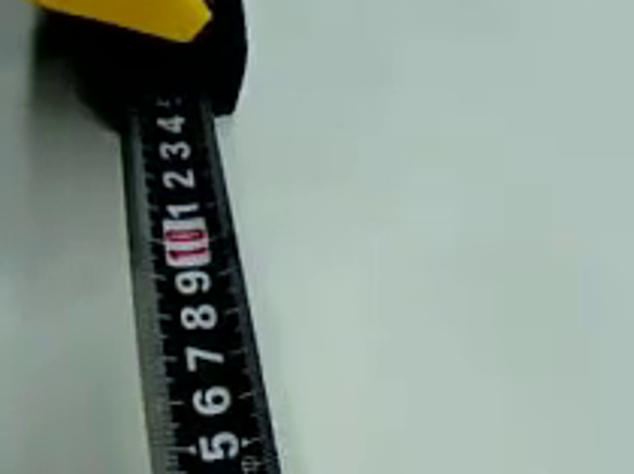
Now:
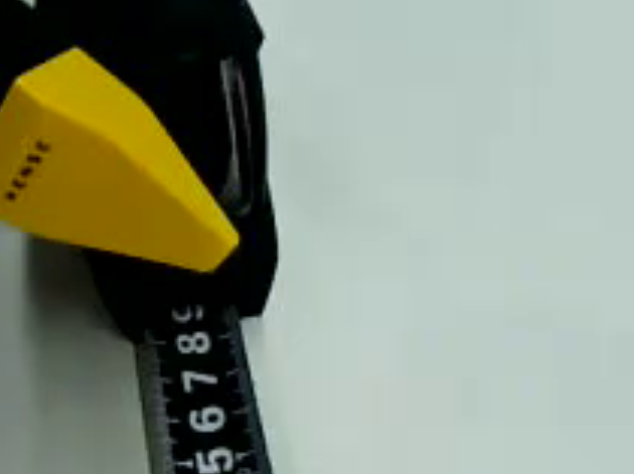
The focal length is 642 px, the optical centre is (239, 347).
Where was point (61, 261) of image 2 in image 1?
[56, 80]
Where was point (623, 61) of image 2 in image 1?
out of view
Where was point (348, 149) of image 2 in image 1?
[326, 9]
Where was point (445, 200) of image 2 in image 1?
[411, 55]
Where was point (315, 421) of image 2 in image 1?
[277, 217]
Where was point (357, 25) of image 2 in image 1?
out of view
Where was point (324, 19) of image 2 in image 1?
out of view
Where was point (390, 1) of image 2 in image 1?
out of view
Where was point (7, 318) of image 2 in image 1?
[7, 132]
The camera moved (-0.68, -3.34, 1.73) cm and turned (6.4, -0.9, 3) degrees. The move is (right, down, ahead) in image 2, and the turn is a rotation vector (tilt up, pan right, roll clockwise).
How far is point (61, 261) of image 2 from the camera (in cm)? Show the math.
Same point in image 1: (56, 80)
Lens distortion: too large to triangulate
Depth ≈ 17.7 cm
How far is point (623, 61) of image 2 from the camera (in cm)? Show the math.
Same point in image 1: out of view, so can't triangulate
Depth ≈ 22.3 cm
